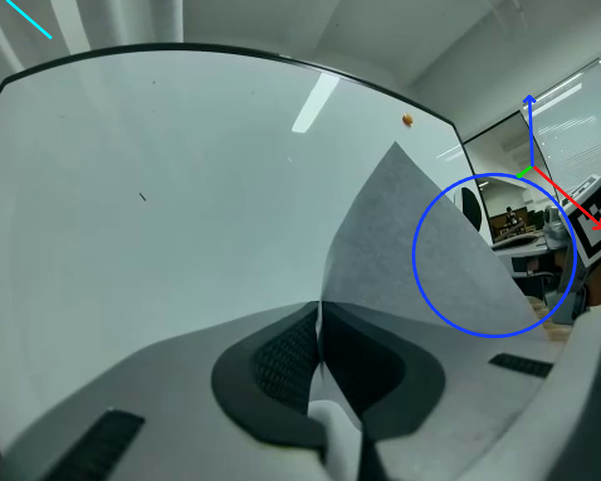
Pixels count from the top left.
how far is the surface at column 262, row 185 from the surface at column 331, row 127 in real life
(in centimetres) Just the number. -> 14.9
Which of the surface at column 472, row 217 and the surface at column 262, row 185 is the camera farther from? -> surface at column 472, row 217
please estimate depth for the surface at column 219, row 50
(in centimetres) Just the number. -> 20.7
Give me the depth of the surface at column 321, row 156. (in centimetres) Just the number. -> 24.0
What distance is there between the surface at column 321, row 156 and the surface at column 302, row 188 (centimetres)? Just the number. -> 5.8
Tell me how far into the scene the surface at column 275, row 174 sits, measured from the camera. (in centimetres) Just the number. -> 21.6
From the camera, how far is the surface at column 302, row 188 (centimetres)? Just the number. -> 22.5
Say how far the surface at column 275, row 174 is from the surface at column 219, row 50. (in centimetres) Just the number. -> 24.6
